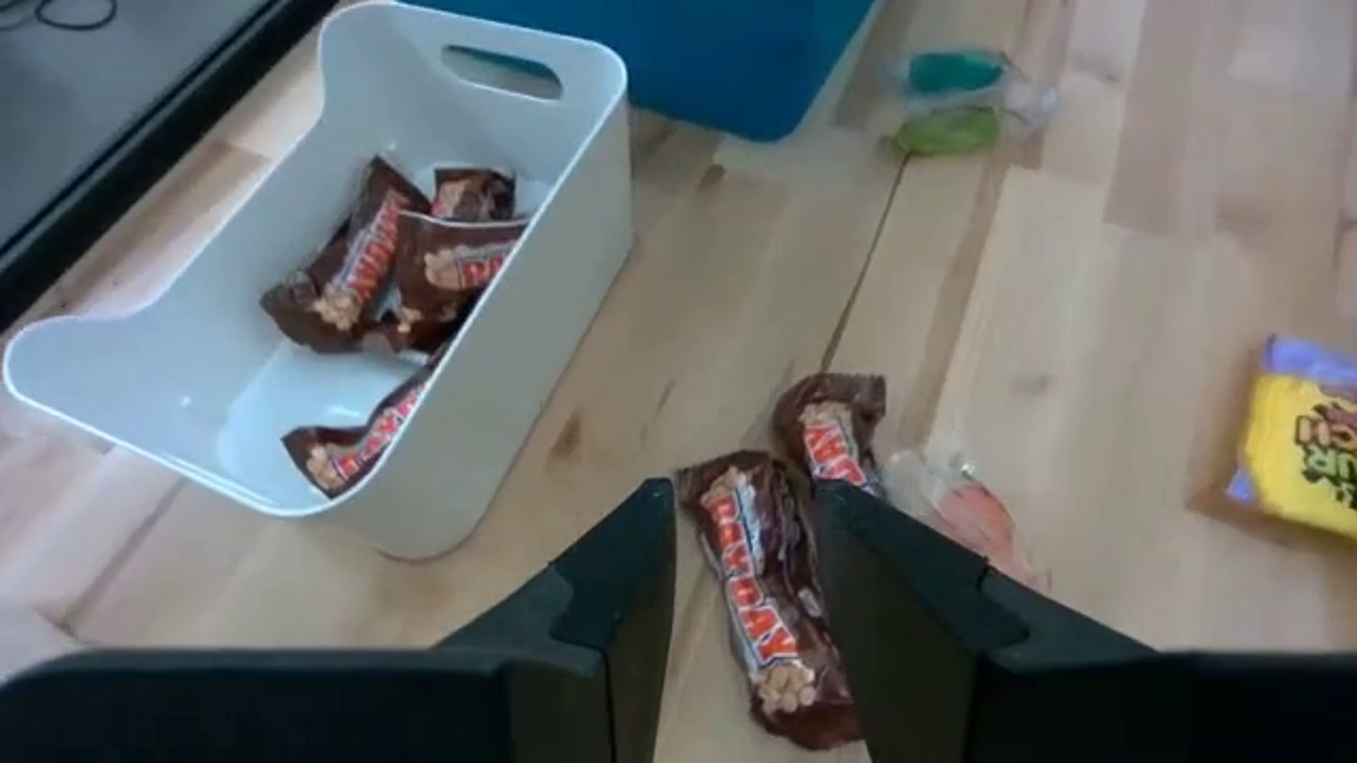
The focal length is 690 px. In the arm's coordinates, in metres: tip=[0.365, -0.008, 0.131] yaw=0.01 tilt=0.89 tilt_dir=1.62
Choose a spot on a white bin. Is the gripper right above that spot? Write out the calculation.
White bin: pixel (562, 128)
Going straight down, the gripper lands at: (737, 644)
Offset right in the image ≈ -0.066 m
Offset up in the image ≈ 0.205 m
Image right, in the arm's axes = (cos(yaw), sin(yaw)) = (cos(0.01), sin(0.01)) = (1.000, 0.010)
Image up, in the arm's axes = (-sin(yaw), cos(yaw)) = (-0.010, 1.000)
Move = offset right · image right + offset up · image up = -0.066 · (1.000, 0.010) + 0.205 · (-0.010, 1.000) = (-0.068, 0.204) m
Goal = tip + move = (0.365, -0.008) + (-0.068, 0.204) = (0.297, 0.196) m
Distance to move = √((-0.068)² + 0.204²) = 0.215 m
Lined up (within 0.02 m)? 0.215 ≥ 0.02, so no
